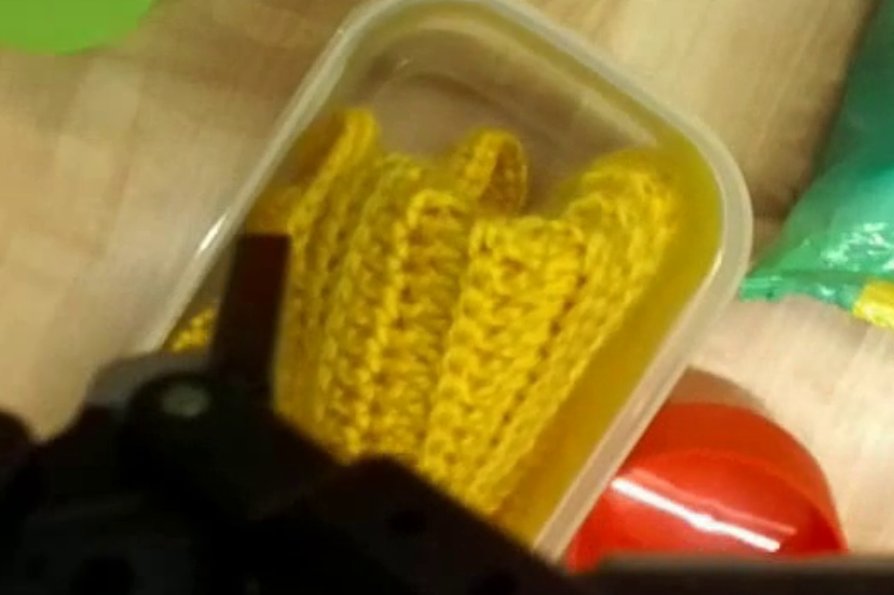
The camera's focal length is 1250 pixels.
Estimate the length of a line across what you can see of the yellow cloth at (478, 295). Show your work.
Actual span ≈ 8.1 cm
Edges: (299, 178), (585, 366)
Span in pixels = sqrt((585 - 299)^2 + (366 - 178)^2) = 342 px
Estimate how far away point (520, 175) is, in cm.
30.2
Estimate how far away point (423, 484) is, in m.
0.096
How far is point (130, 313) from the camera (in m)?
0.369
